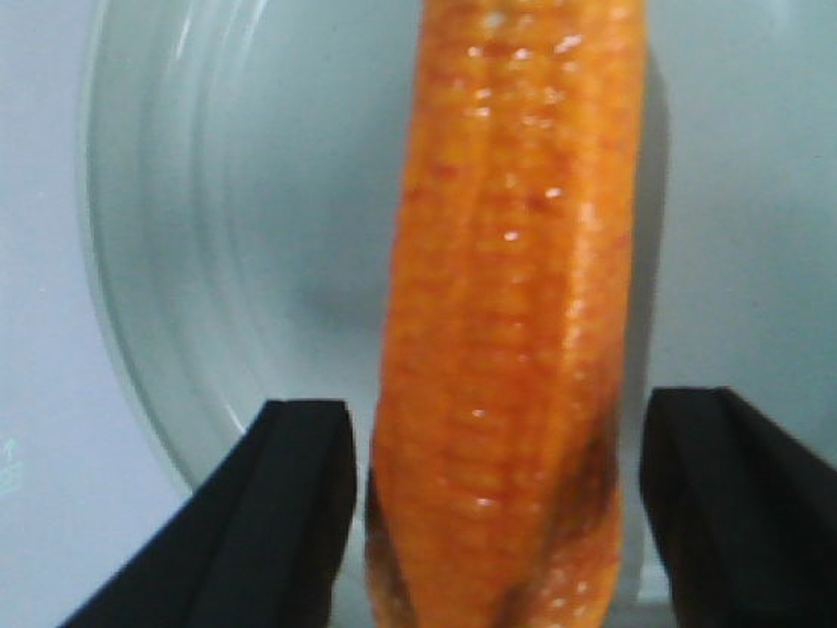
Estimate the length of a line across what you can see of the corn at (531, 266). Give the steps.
True size ≈ 4.0 cm
Opposite edges: (390, 259), (631, 271)
Size in the image = sqrt((631 - 390)^2 + (271 - 259)^2) = 241 px
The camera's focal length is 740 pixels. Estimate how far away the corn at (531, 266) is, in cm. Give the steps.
Distance = focal length * true size / size in the image = 740 * 4.0 / 241 = 12.3 cm
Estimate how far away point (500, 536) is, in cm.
11.6
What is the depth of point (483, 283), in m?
0.115
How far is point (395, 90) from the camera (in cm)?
16.0
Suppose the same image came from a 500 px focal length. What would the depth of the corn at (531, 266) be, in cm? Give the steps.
Distance = focal length * true size / size in the image = 500 * 4.0 / 241 = 8.3 cm
